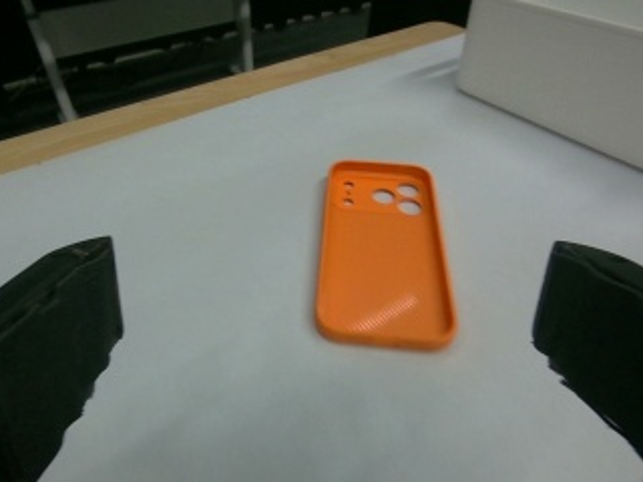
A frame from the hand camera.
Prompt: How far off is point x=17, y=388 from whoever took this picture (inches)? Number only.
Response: 2

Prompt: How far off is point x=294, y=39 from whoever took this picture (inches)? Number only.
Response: 92

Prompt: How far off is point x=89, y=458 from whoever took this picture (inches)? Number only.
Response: 7

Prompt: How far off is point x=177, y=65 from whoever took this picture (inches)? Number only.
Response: 79

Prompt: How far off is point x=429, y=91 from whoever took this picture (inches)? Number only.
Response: 18

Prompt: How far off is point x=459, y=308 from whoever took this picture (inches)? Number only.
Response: 10

